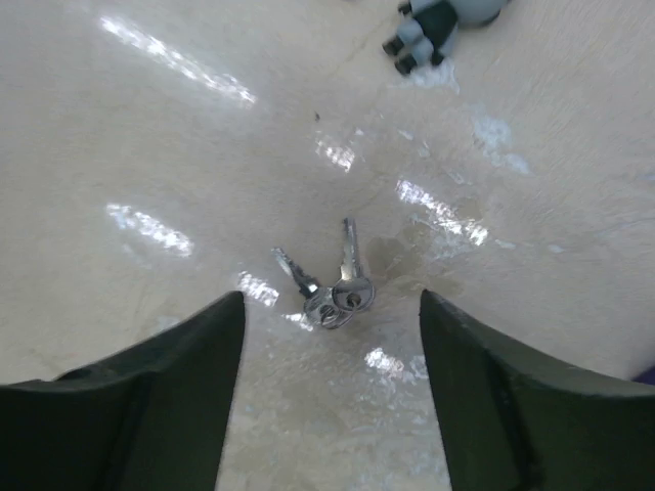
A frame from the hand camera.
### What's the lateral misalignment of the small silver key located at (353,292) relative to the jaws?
0.010 m right.

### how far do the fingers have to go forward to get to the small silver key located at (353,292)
0.026 m.

